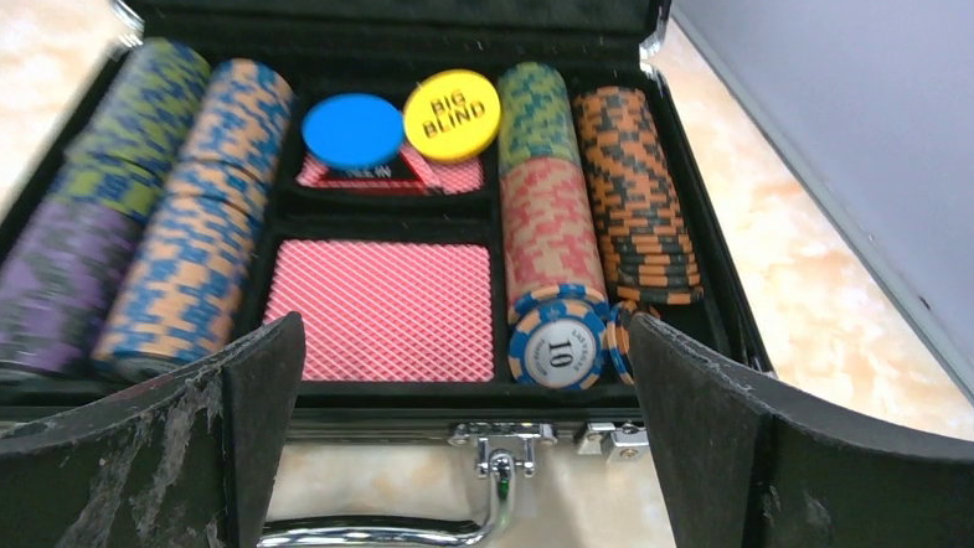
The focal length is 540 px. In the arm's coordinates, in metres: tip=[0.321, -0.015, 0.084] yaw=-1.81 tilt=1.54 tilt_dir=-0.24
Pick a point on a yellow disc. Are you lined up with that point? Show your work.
Yellow disc: at (453, 102)
Going straight down, the gripper lands at: (461, 387)
Gap right in the image ≈ -0.007 m
Gap up in the image ≈ 0.154 m
Image right, in the arm's axes = (cos(yaw), sin(yaw)) = (cos(-1.81), sin(-1.81)) = (-0.237, -0.972)
Image up, in the arm's axes = (-sin(yaw), cos(yaw)) = (0.972, -0.237)
Move = gap right · image right + gap up · image up = -0.007 · (-0.237, -0.972) + 0.154 · (0.972, -0.237) = (0.151, -0.030) m
New position = tip + move = (0.321, -0.015) + (0.151, -0.030) = (0.472, -0.045) m
Length of the move = √(0.151² + (-0.030)²) = 0.154 m
Lined up (within 0.02 m)? 0.154 ≥ 0.02, so no
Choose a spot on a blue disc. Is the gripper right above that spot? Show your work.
Blue disc: at (355, 123)
Going straight down, the gripper lands at: (461, 387)
Gap right in the image ≈ -0.056 m
Gap up in the image ≈ 0.146 m
Image right, in the arm's axes = (cos(yaw), sin(yaw)) = (cos(-1.81), sin(-1.81)) = (-0.237, -0.972)
Image up, in the arm's axes = (-sin(yaw), cos(yaw)) = (0.972, -0.237)
Move = gap right · image right + gap up · image up = -0.056 · (-0.237, -0.972) + 0.146 · (0.972, -0.237) = (0.155, 0.020) m
New position = tip + move = (0.321, -0.015) + (0.155, 0.020) = (0.476, 0.005) m
Length of the move = √(0.155² + 0.020²) = 0.156 m
Lined up (within 0.02 m)? 0.156 ≥ 0.02, so no
